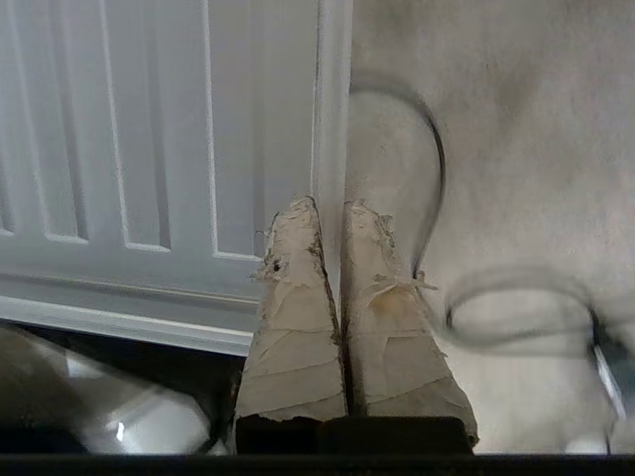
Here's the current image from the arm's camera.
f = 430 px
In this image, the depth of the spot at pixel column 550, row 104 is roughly 463 mm.
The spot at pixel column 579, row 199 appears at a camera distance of 509 mm.
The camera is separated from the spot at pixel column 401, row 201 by 505 mm.
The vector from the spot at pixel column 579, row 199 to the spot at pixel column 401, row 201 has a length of 205 mm.
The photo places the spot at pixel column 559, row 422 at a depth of 663 mm.
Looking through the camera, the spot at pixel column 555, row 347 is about 600 mm away.
